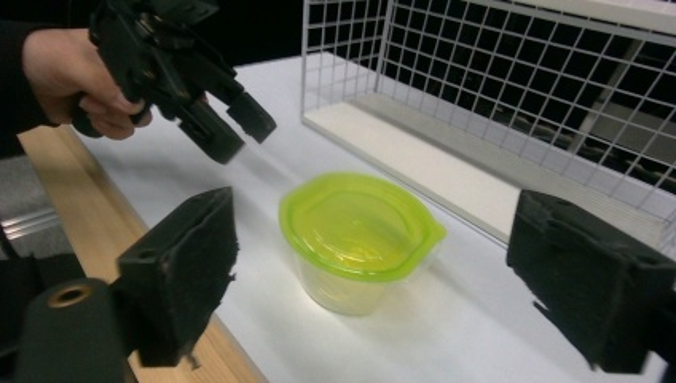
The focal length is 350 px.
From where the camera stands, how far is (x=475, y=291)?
0.276m

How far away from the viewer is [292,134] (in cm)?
44.4

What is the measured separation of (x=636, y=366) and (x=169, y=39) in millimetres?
273

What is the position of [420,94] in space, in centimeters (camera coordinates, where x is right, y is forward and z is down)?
(14.5, 60.2, -17.0)

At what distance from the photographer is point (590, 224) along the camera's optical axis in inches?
2.81

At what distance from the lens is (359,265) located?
0.205 meters

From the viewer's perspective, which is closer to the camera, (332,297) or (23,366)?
(23,366)

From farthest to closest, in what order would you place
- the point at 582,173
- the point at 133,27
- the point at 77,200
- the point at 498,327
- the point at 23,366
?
the point at 582,173, the point at 77,200, the point at 498,327, the point at 133,27, the point at 23,366

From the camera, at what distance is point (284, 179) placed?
36.7 cm

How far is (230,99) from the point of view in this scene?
0.964 feet

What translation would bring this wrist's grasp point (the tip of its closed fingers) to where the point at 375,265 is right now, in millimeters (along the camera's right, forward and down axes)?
(14, 94, 35)

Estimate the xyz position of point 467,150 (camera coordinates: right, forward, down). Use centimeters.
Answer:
(16.4, 43.0, -5.2)

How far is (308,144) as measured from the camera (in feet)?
1.408

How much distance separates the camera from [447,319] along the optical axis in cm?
25.2

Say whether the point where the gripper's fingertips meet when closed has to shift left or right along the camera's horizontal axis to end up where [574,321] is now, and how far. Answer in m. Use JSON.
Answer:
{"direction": "right", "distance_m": 0.040}

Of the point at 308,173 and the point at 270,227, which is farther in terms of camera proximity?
the point at 308,173

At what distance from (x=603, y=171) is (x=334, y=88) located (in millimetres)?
402

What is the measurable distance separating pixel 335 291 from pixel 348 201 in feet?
0.213

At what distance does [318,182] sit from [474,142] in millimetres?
272

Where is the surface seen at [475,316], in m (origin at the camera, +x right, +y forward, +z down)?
(0.104, 0.257, 0.093)

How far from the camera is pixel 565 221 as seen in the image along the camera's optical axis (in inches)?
2.88

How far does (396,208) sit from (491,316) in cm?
10.9

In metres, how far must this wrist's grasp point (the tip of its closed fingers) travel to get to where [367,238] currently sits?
0.119

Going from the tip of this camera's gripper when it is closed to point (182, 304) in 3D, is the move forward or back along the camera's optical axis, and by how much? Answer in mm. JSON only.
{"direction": "back", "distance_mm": 46}

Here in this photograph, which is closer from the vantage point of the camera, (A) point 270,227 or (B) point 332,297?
(B) point 332,297

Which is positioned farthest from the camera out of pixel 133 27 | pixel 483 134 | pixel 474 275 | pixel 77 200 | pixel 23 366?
pixel 483 134

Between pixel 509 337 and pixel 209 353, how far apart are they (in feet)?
0.677
